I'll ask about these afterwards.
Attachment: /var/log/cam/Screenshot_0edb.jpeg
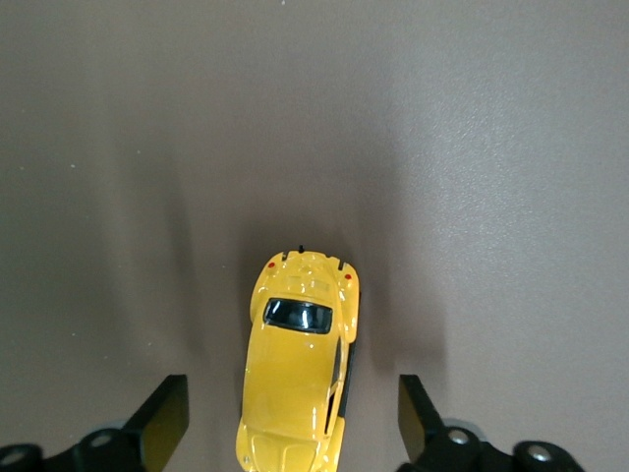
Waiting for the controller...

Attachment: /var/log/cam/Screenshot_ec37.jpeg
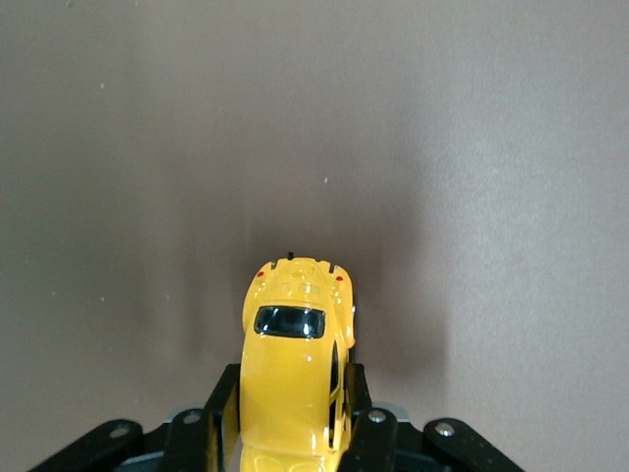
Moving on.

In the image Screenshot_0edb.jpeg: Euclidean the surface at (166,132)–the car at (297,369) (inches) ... 4.8
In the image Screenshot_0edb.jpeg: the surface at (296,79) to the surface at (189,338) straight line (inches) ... 5.2
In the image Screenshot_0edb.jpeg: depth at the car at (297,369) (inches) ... 5.6
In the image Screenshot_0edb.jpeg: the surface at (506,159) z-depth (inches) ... 6.1
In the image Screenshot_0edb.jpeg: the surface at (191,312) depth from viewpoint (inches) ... 7.3
